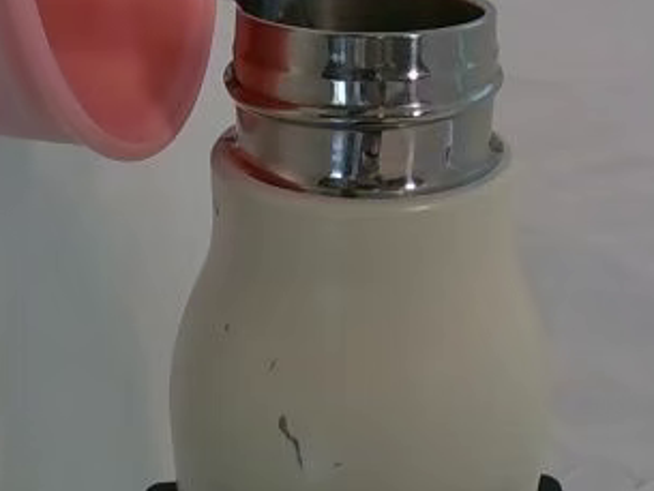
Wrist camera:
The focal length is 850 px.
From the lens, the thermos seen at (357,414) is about 12.1 cm away.
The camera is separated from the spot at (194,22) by 15.1 cm.
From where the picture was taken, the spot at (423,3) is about 13.8 cm away.
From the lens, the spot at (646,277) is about 43.9 cm away.
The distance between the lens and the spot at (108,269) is 30.0 cm.
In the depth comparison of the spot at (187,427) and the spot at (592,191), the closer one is the spot at (187,427).
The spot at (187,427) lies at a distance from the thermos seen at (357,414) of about 3.1 cm.
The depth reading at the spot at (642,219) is 43.9 cm.
